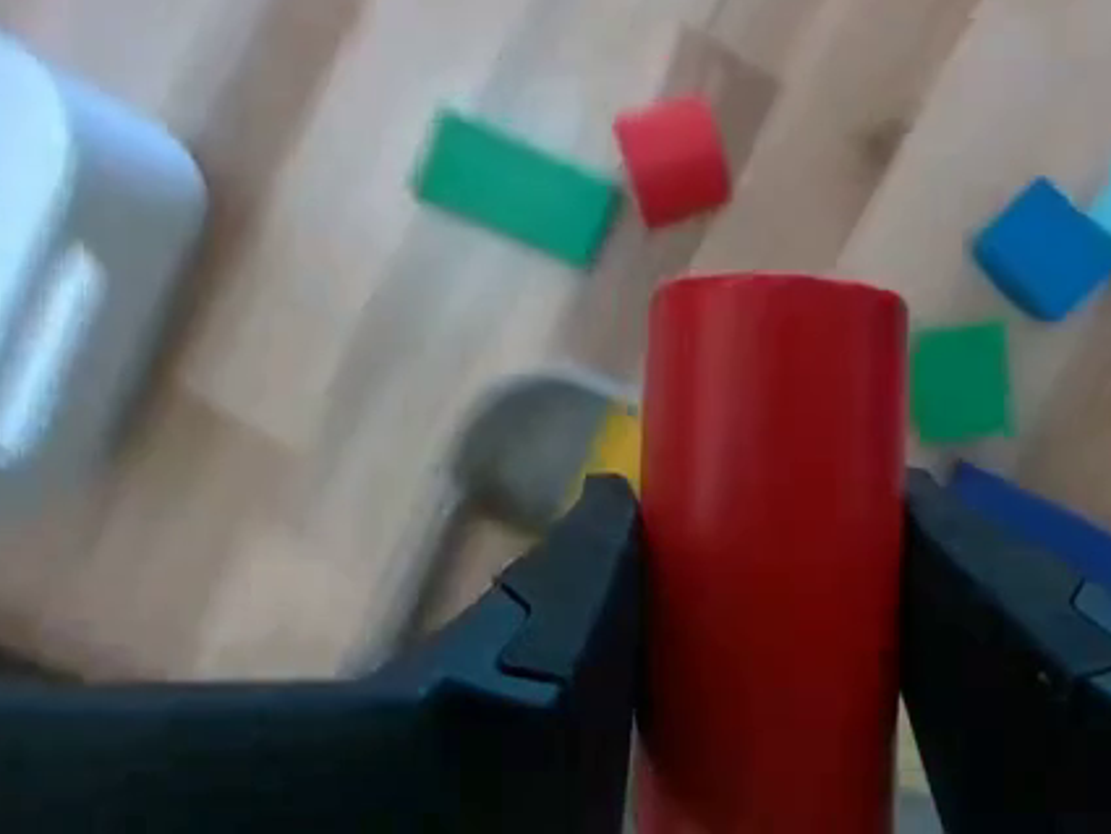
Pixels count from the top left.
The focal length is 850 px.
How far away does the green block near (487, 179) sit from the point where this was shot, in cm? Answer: 26.9
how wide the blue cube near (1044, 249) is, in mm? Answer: 38
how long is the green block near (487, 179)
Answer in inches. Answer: 2.5
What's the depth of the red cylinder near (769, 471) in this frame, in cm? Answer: 8.2
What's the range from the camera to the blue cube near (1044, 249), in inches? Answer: 10.6
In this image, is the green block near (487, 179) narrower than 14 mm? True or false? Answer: False
